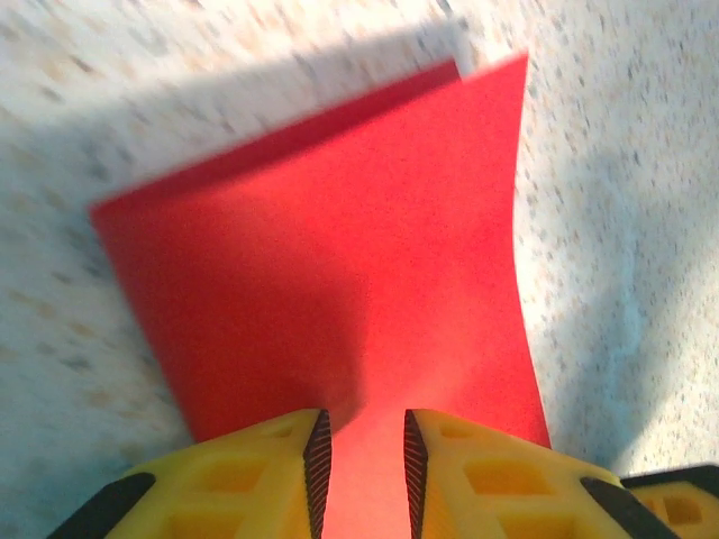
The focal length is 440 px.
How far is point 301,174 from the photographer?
8.2 centimetres

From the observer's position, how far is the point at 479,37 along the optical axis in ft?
0.365

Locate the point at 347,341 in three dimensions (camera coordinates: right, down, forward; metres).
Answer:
(-0.002, 0.015, 0.093)

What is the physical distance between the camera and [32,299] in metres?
0.063

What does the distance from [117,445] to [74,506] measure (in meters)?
0.011

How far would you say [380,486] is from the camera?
10.6 cm

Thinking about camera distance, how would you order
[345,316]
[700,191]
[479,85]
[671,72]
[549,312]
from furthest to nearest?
[700,191], [671,72], [549,312], [479,85], [345,316]

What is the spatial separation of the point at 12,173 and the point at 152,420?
0.044 metres

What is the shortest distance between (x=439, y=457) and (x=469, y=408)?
5.9 cm

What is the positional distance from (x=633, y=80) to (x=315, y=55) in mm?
138

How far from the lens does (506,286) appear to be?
127mm

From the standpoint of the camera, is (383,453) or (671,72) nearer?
(383,453)

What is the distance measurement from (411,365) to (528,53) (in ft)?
0.307

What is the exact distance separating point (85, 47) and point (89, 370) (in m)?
0.049

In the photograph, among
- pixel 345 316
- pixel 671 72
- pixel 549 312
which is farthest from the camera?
pixel 671 72

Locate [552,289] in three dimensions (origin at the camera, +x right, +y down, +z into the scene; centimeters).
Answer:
(6.4, 0.7, 14.4)

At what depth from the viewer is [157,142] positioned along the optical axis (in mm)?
71

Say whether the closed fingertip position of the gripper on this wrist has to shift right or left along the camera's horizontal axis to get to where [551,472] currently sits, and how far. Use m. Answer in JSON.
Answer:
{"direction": "right", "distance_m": 0.027}

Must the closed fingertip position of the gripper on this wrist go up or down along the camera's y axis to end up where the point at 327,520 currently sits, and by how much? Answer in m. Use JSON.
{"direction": "down", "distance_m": 0.024}

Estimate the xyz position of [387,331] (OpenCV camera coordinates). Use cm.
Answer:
(0.6, 1.4, 9.9)

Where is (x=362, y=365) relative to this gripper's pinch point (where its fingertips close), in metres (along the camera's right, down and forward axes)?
(-0.001, -0.013, 0.004)

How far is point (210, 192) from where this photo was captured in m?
0.073

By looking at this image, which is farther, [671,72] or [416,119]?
[671,72]

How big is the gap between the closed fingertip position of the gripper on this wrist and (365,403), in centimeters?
0.7

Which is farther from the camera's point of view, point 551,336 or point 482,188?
point 551,336

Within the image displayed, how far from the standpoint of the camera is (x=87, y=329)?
2.66 inches

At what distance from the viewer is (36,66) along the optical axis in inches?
2.38
